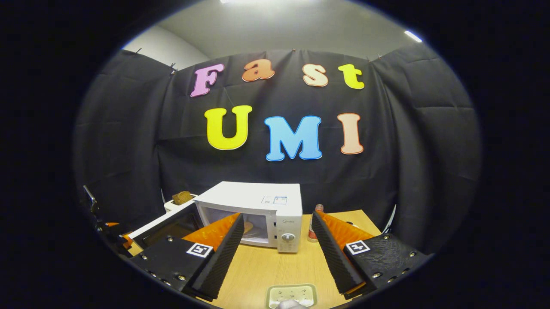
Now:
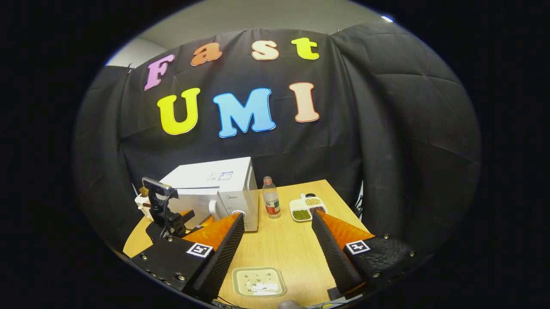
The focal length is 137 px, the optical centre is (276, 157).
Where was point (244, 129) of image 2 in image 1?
[291, 156]
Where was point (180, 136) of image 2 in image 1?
[225, 152]
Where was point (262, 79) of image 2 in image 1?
[312, 106]
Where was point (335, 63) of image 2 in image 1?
[378, 93]
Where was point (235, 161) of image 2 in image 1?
[285, 186]
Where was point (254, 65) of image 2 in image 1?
[305, 90]
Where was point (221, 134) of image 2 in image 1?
[269, 157]
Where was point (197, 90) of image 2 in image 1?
[249, 108]
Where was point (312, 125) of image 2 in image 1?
[356, 157]
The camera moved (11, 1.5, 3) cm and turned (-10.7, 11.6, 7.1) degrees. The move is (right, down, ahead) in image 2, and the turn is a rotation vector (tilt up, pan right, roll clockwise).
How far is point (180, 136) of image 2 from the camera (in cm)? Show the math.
In image 1: (225, 152)
Lens distortion: too large to triangulate
Estimated depth ≈ 70.0 cm
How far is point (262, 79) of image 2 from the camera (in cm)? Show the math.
In image 1: (312, 106)
Lens distortion: too large to triangulate
Estimated depth ≈ 70.1 cm
